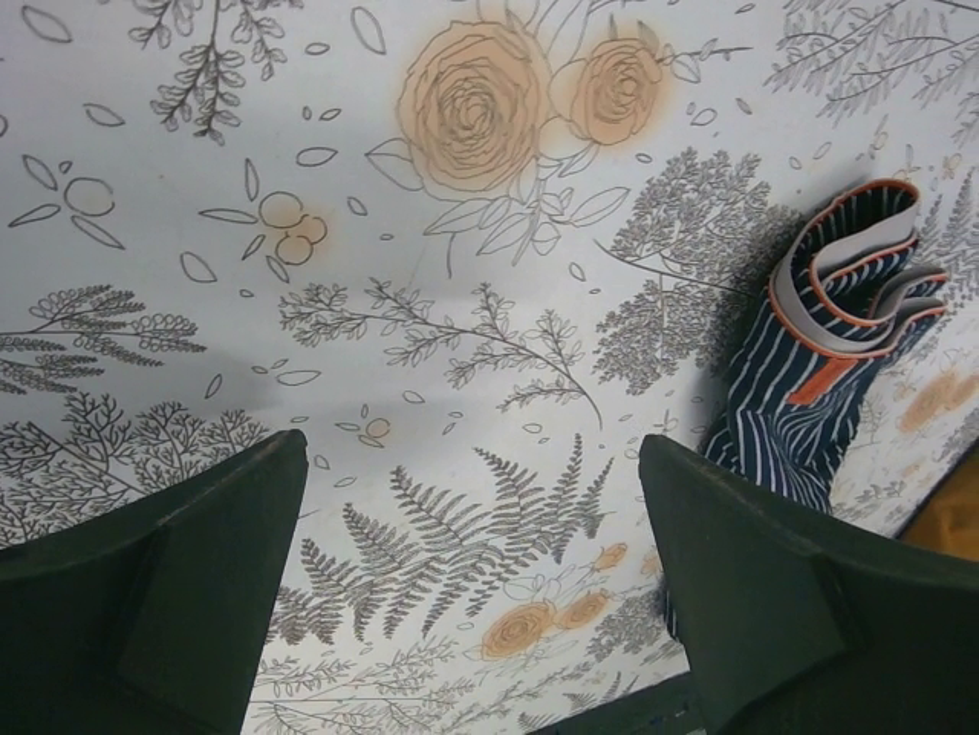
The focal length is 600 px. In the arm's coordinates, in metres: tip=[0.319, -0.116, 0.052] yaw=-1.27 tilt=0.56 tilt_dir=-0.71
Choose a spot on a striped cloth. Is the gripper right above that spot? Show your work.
Striped cloth: pixel (845, 307)
Going straight down, the gripper lands at: (415, 372)
Offset right in the picture ≈ 0.152 m
Offset up in the picture ≈ -0.001 m
Picture right, in the arm's axes = (cos(yaw), sin(yaw)) = (cos(-1.27), sin(-1.27)) = (0.296, -0.955)
Picture up, in the arm's axes = (-sin(yaw), cos(yaw)) = (0.955, 0.296)
Move = offset right * picture right + offset up * picture up = 0.152 * (0.296, -0.955) + (-0.001) * (0.955, 0.296) = (0.044, -0.145) m
Target = tip + move = (0.319, -0.116) + (0.044, -0.145) = (0.363, -0.261) m
Length of the move = sqrt(0.044^2 + (-0.145)^2) = 0.152 m
Lined up (within 0.02 m)? 0.152 >= 0.02, so no
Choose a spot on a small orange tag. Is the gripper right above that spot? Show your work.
Small orange tag: pixel (823, 378)
Going straight down, the gripper lands at: (415, 372)
Offset right in the picture ≈ 0.135 m
Offset up in the picture ≈ -0.020 m
Picture right, in the arm's axes = (cos(yaw), sin(yaw)) = (cos(-1.27), sin(-1.27)) = (0.296, -0.955)
Picture up, in the arm's axes = (-sin(yaw), cos(yaw)) = (0.955, 0.296)
Move = offset right * picture right + offset up * picture up = 0.135 * (0.296, -0.955) + (-0.020) * (0.955, 0.296) = (0.021, -0.135) m
Target = tip + move = (0.319, -0.116) + (0.021, -0.135) = (0.340, -0.251) m
Length of the move = sqrt(0.021^2 + (-0.135)^2) = 0.137 m
Lined up (within 0.02 m)? 0.137 >= 0.02, so no
